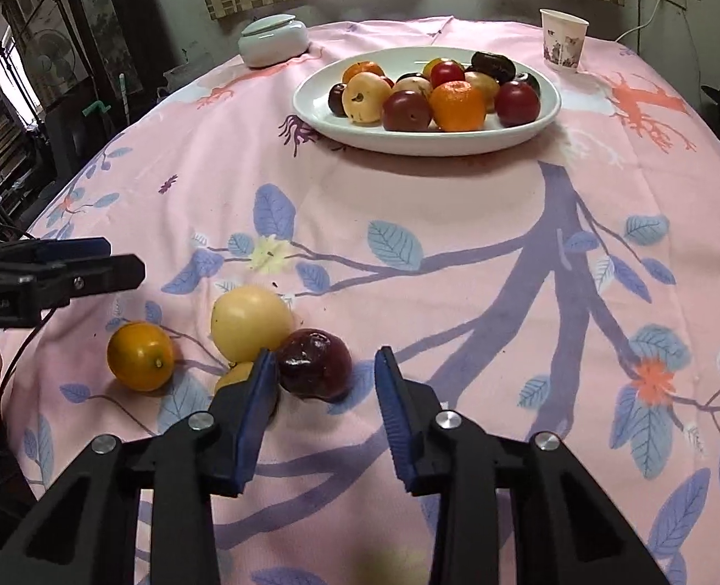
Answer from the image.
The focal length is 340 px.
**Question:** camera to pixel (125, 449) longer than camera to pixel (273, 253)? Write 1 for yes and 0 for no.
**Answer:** 0

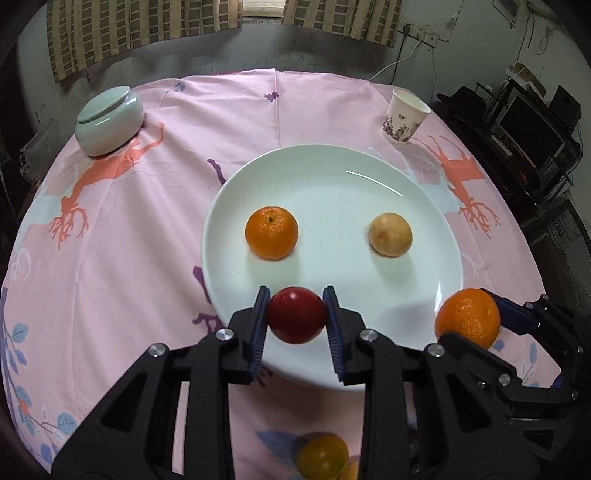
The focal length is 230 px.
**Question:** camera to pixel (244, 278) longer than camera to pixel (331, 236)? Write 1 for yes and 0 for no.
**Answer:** 0

